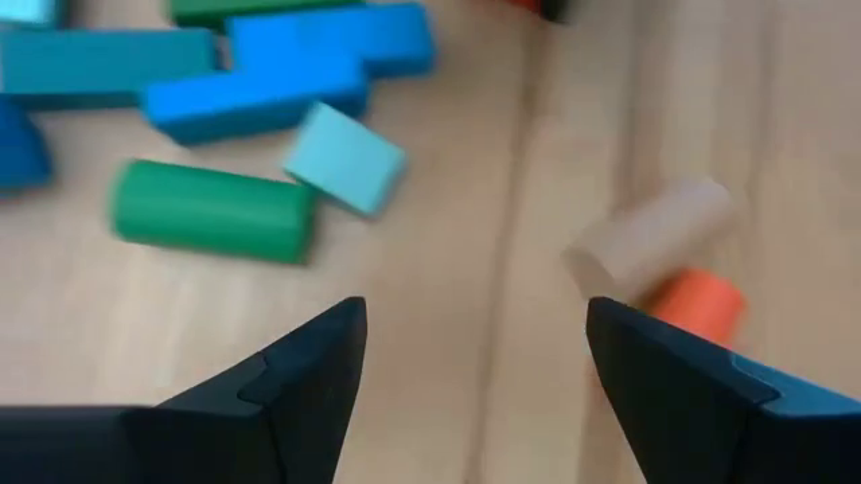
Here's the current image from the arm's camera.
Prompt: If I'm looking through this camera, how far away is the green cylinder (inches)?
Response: approx. 5.6 inches

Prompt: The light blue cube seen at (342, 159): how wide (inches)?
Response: approx. 1.5 inches

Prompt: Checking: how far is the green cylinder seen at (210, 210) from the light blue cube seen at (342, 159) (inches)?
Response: approx. 1.9 inches

